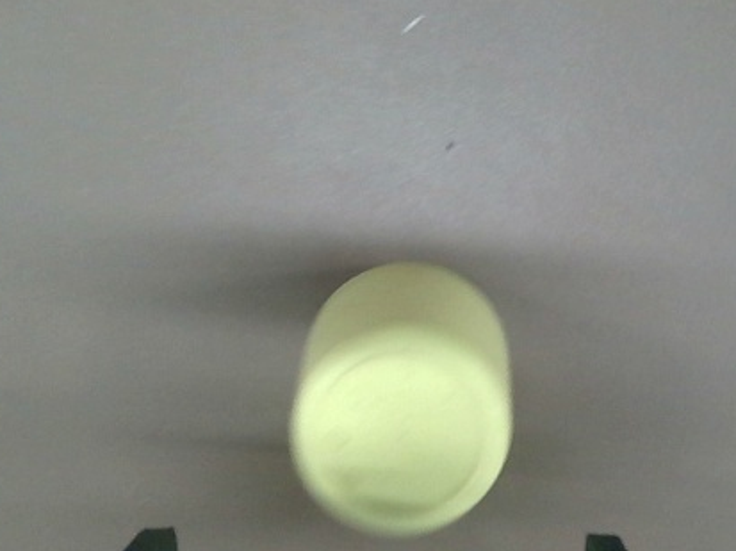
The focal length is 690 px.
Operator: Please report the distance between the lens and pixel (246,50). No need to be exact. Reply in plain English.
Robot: 25 cm.
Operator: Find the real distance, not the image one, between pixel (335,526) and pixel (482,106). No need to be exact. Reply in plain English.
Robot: My estimate is 17 cm.
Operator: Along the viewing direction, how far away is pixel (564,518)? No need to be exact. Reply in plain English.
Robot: Roughly 26 cm from the viewpoint.
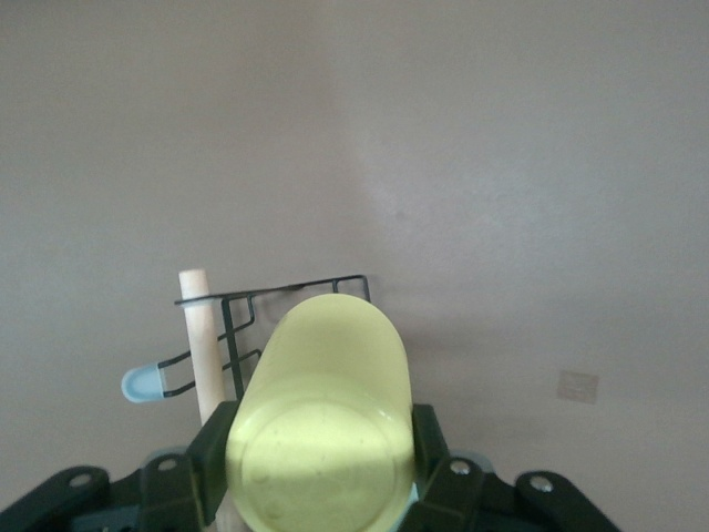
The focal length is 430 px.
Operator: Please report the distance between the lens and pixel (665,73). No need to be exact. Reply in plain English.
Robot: 34 cm.
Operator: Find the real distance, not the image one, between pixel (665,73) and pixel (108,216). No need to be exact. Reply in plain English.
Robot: My estimate is 50 cm.
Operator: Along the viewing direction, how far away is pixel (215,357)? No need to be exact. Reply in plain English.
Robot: Roughly 21 cm from the viewpoint.
